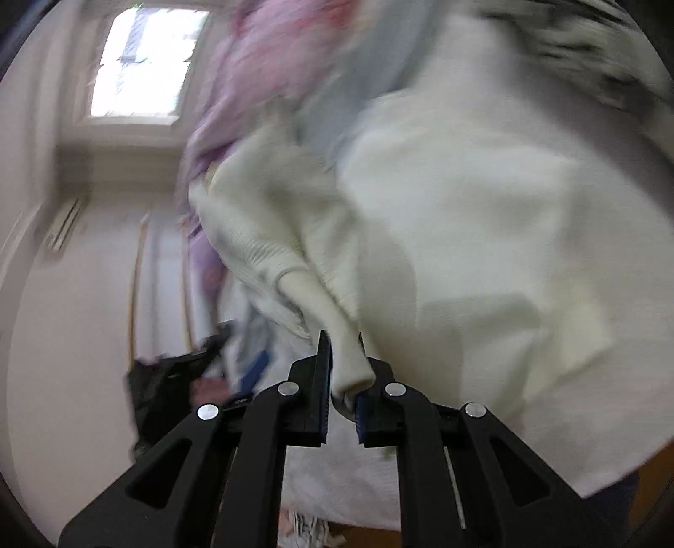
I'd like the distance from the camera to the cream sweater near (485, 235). 131 millimeters
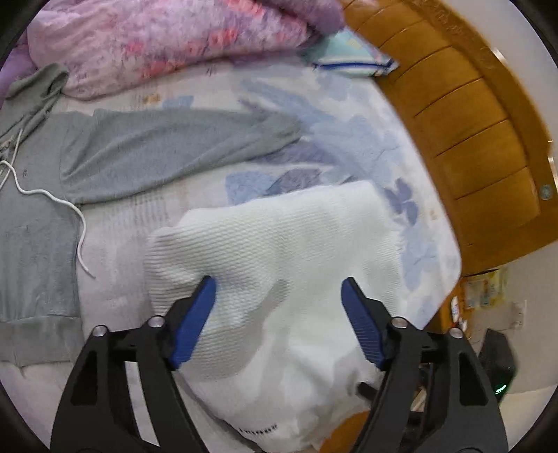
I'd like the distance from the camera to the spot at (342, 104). 480 millimeters
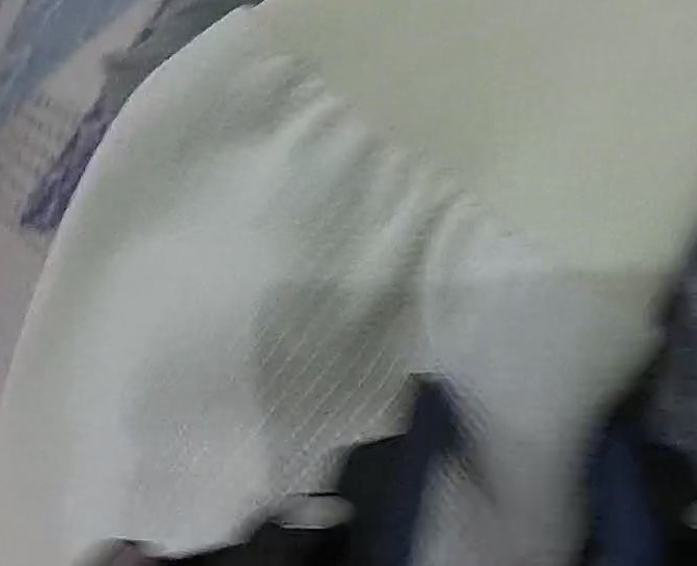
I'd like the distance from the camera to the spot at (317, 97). 108 millimeters
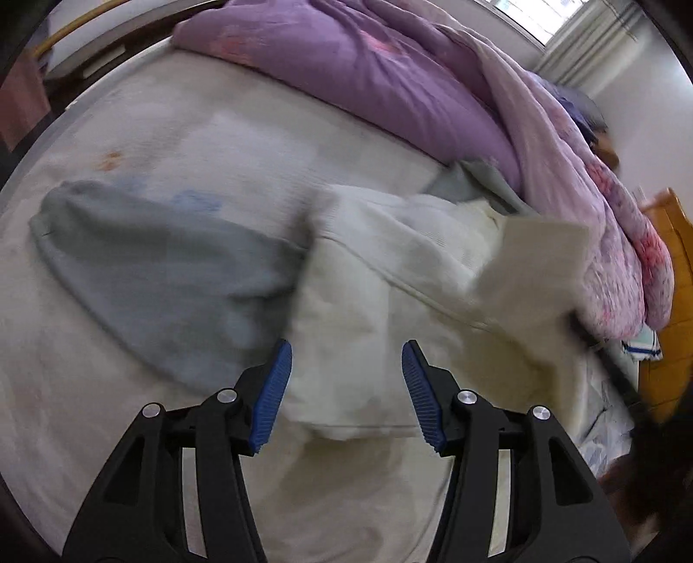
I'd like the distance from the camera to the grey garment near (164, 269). 202 millimeters
